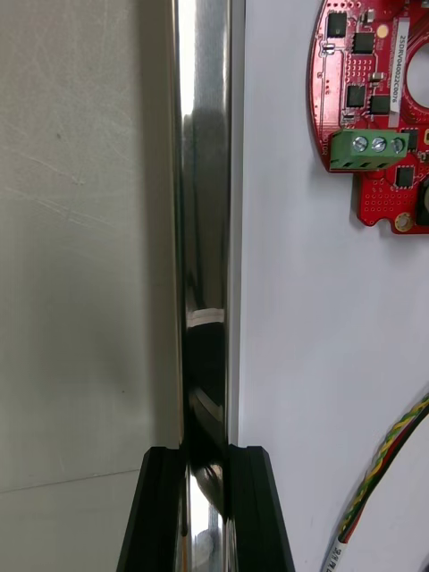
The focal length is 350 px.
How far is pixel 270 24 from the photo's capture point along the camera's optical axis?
3.84 inches

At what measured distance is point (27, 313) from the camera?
102 mm

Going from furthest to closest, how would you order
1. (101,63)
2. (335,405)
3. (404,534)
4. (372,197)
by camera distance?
(404,534) → (335,405) → (372,197) → (101,63)

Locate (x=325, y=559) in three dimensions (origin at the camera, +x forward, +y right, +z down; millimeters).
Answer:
(156, 53, 122)

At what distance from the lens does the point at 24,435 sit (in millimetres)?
112

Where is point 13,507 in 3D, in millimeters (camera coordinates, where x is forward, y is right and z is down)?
(117, -65, 74)

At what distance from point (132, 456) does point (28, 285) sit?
6.8cm

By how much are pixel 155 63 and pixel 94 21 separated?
0.057 feet

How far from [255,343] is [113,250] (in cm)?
5.6

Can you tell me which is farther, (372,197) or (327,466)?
(327,466)

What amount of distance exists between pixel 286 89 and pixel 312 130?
0.046 feet

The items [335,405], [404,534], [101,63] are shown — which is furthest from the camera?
[404,534]

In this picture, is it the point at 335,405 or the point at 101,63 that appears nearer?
the point at 101,63

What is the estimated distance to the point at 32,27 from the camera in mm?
86

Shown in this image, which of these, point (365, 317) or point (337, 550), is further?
point (337, 550)

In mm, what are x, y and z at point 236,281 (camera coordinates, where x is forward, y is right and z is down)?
(114, 9, -1)

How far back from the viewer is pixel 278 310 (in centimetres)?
12.1

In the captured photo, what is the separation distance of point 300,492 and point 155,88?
0.509ft

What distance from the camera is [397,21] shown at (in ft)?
0.335

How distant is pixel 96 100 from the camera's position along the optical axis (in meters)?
0.093

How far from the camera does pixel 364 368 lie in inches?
5.31

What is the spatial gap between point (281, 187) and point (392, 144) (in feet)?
0.111

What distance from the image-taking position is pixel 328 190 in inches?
4.48
